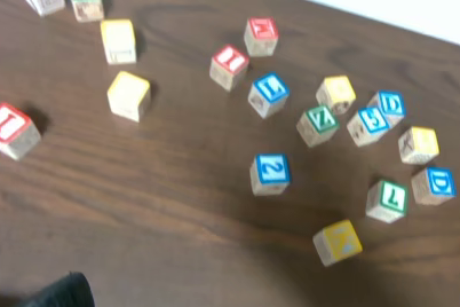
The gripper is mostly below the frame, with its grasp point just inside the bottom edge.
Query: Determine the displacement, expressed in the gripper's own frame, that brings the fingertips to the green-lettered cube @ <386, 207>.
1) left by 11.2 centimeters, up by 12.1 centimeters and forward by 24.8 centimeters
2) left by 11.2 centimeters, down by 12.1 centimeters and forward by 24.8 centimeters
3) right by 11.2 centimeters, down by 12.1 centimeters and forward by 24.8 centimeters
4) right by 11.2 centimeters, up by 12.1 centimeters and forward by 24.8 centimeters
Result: 3
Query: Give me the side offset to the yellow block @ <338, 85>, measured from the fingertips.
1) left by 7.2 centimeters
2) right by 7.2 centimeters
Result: 2
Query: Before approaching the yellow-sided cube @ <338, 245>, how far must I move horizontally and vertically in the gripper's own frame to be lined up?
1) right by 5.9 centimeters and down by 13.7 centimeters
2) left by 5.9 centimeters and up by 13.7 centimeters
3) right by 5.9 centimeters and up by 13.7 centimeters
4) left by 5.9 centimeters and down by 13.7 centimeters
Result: 1
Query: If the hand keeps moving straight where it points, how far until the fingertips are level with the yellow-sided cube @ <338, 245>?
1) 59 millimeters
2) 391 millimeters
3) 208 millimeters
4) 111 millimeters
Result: 3
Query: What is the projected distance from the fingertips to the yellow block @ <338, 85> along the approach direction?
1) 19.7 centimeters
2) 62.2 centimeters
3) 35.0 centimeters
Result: 3
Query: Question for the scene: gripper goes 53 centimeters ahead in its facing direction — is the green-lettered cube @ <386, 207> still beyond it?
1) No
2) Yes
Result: 1
